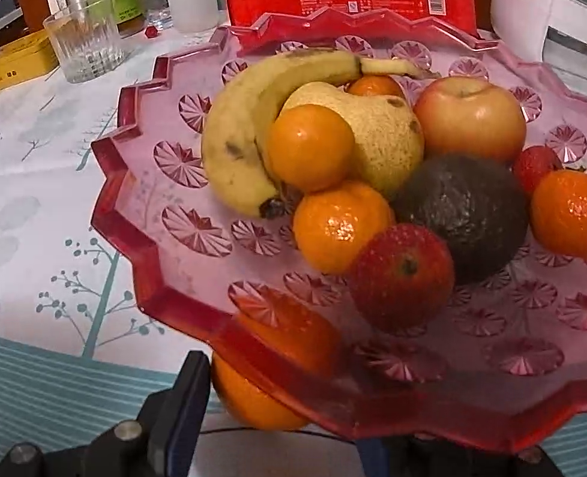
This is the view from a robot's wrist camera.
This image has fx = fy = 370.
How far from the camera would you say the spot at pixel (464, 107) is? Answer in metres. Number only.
0.162
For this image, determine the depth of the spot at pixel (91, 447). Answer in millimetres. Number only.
63
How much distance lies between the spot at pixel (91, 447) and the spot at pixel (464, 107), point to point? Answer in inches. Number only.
7.9
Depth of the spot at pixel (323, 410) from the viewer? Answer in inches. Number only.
2.7
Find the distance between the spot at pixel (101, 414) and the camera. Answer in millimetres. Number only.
127
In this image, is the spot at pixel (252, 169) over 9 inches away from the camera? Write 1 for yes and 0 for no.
0
